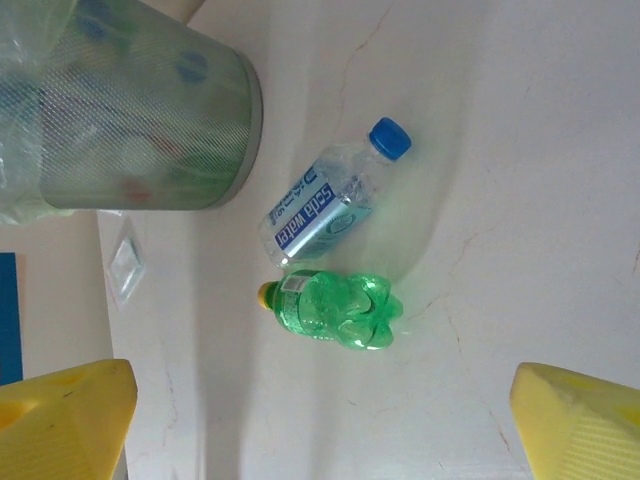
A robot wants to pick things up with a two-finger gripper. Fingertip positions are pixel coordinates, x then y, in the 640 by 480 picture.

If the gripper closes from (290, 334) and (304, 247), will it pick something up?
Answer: No

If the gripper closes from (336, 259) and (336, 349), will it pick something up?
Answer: Yes

